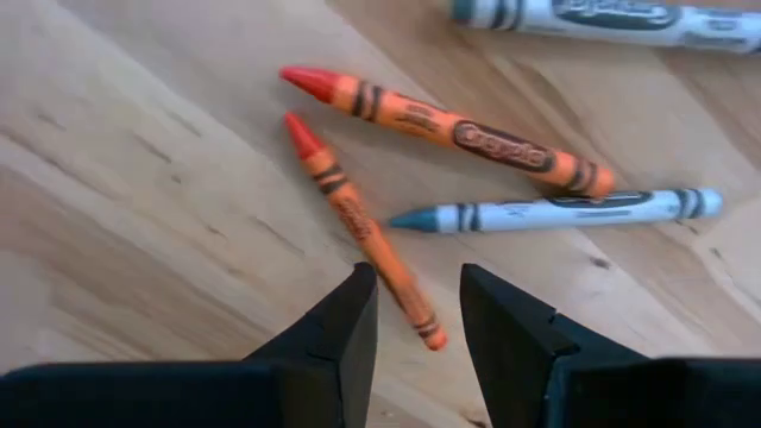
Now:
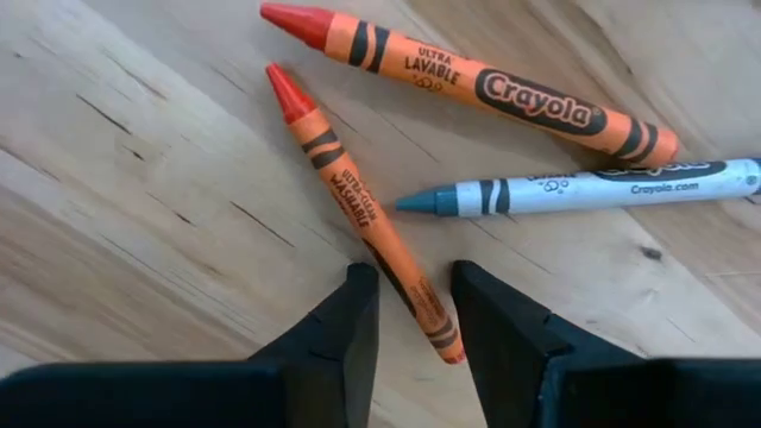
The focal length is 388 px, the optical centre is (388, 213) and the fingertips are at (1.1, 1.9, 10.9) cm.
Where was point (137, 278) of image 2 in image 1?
[172, 278]
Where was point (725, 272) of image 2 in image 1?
[660, 279]
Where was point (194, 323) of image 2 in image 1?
[218, 313]
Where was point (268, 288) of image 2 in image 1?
[280, 287]
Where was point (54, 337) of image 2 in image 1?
[98, 324]
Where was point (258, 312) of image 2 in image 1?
[271, 305]
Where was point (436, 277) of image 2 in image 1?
[423, 280]
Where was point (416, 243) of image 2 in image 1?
[405, 252]
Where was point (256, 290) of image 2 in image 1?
[271, 288]
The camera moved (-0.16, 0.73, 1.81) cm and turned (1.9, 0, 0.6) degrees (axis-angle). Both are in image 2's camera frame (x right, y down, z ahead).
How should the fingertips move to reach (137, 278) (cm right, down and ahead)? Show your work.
In image 1: (172, 278)
Lens distortion: small
Corrected for the turn = (172, 278) rotated by (-1.9, 0, -0.6) degrees = (171, 294)
Shift in x = 171 - 137 = 34 px
Pixels from centre = 171 - 388 = -217 px
Depth = (focal length × move right - pixels from centre × move ahead) / shift = (388 × (-0.16) - (-217) × 1.81) / 34 = (-62.08 - (-392.77)) / 34 = 330.69 / 34 = 9.7 cm
Right of the camera = (x - centre x) × depth / focal length = (137 - 388) × 9.7 / 388 = -6.3 cm
Down from the camera = (y - centre y) × depth / focal length = (278 - 213) × 9.7 / 388 = 1.6 cm
Offset = (right, down, depth) - fingertips = (-6.3, 1.6, 9.7) - (1.1, 1.9, 10.9) = (-7.4, -0.3, -1.2) cm
Between the fingers? no
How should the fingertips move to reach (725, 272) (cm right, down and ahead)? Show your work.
In image 1: (660, 279)
Lens distortion: small
Corrected for the turn = (660, 279) rotated by (-1.9, 0, -0.6) degrees = (662, 289)
Shift in x = 662 - 725 = -63 px
Pixels from centre = 662 - 388 = 274 px
Depth = (focal length × move right - pixels from centre × move ahead) / shift = (388 × (-0.16) - 274 × 1.81) / (-63) = (-62.08 - 495.94) / (-63) = -558.02 / (-63) = 8.9 cm
Right of the camera = (x - centre x) × depth / focal length = (725 - 388) × 8.9 / 388 = 7.7 cm
Down from the camera = (y - centre y) × depth / focal length = (272 - 213) × 8.9 / 388 = 1.4 cm
Offset = (right, down, depth) - fingertips = (7.7, 1.4, 8.9) - (1.1, 1.9, 10.9) = (6.6, -0.5, -2.0) cm
Between the fingers? no
